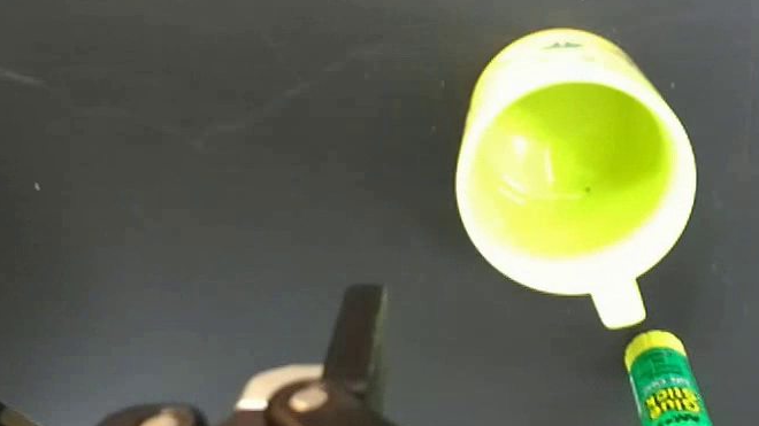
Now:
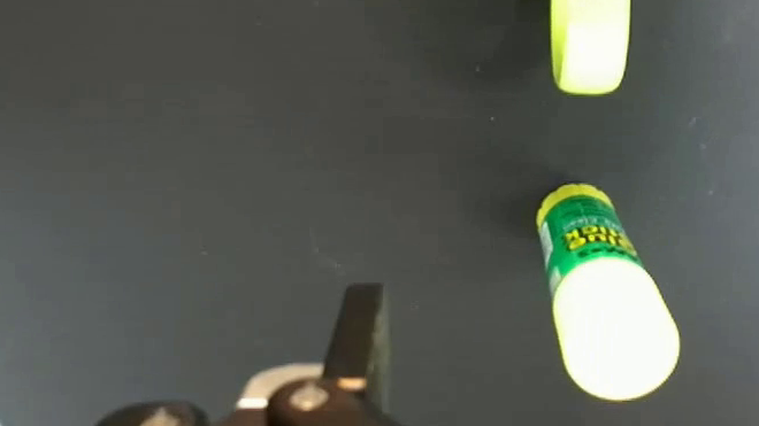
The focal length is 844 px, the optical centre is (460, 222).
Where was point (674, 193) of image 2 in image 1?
[720, 315]
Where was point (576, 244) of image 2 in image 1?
[655, 415]
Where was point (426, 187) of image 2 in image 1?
[539, 367]
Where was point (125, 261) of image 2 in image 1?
out of view
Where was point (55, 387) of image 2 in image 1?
out of view
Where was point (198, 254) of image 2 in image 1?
out of view
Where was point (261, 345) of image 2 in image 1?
out of view
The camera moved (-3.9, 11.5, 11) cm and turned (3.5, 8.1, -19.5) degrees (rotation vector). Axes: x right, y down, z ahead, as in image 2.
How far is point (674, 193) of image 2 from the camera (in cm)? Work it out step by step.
Same point in image 1: (720, 315)
Lens distortion: small
Corrected for the turn = (720, 315) rotated by (-3.5, -8.1, 19.5) degrees = (545, 424)
Shift in y = 424 − 193 = 231 px
Pixels from centre = 424 − 222 = 202 px
Depth = (focal length × move down − pixels from centre × move ahead) / shift = (844 × 11.5 − 202 × 11) / 231 = (9706 − 2222) / 231 = 7484 / 231 = 32.4 cm
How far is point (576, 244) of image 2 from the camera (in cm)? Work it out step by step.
Same point in image 1: (655, 415)
Lens distortion: small
Corrected for the turn = (655, 415) rotated by (-3.5, -8.1, 19.5) degrees = (453, 500)
Shift in y = 500 − 244 = 256 px
Pixels from centre = 500 − 222 = 278 px
Depth = (focal length × move down − pixels from centre × move ahead) / shift = (844 × 11.5 − 278 × 11) / 256 = (9706 − 3058) / 256 = 6648 / 256 = 26.0 cm
